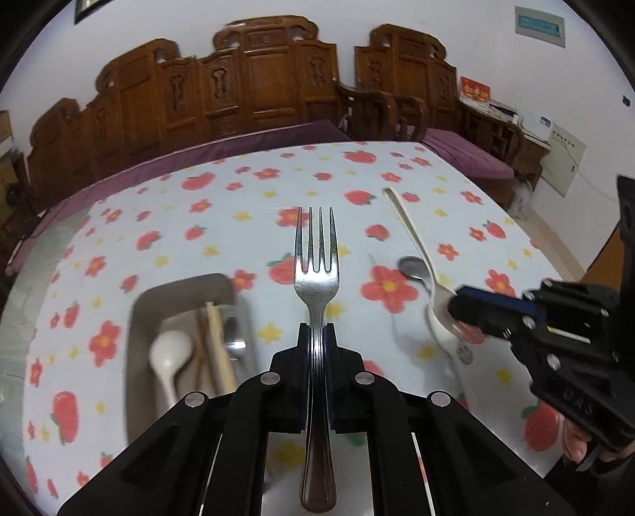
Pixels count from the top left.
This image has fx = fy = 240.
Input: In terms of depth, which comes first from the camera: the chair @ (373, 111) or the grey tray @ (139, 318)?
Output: The grey tray is closest.
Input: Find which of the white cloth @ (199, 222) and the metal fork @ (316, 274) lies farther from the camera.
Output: The white cloth lies farther out.
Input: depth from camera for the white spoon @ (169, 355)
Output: About 0.200 m from the camera.
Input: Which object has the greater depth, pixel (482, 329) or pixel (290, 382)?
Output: My answer is pixel (482, 329).
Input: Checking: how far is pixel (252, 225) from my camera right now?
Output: Around 0.363 m.
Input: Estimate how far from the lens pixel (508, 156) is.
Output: It's 0.878 m away.
